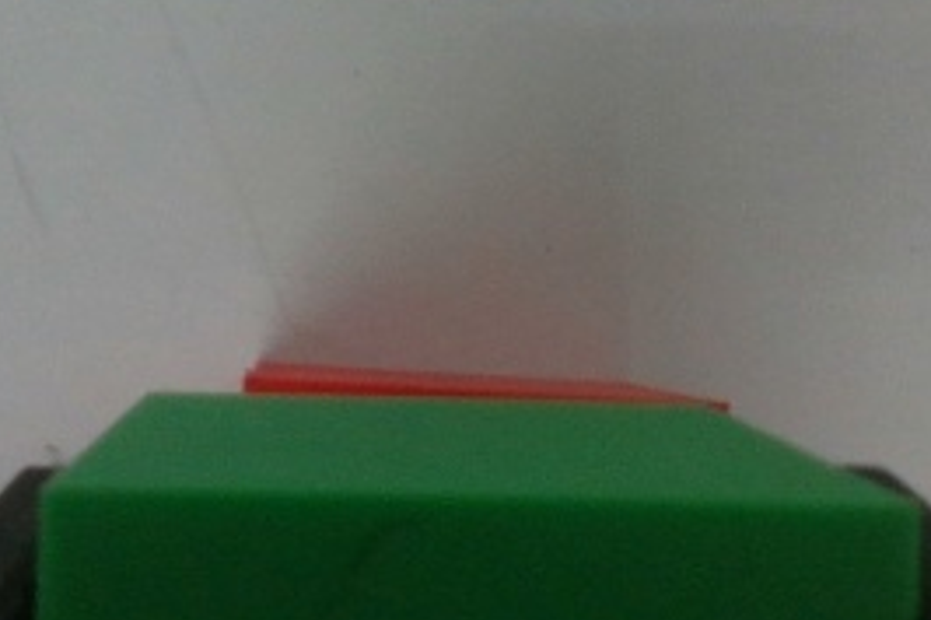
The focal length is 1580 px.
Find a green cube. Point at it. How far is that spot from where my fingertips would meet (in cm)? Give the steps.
Where the fingertips would meet: pixel (439, 604), depth: about 11.9 cm
Green cube: pixel (456, 607), depth: about 10.1 cm
Forward = object depth - fingertip depth = 10.1 - 11.9 = -1.8 cm
Right of the fingertips: about 0.0 cm
Down from the fingertips: about -0.4 cm
Total distance = sqrt(forward^2 + right^2 + down^2) = sqrt((-1.8)^2 + 0.0^2 + (-0.4)^2) = 1.8 cm
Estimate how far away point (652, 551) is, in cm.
10.2
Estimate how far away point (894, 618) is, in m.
0.097
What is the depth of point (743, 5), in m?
0.215
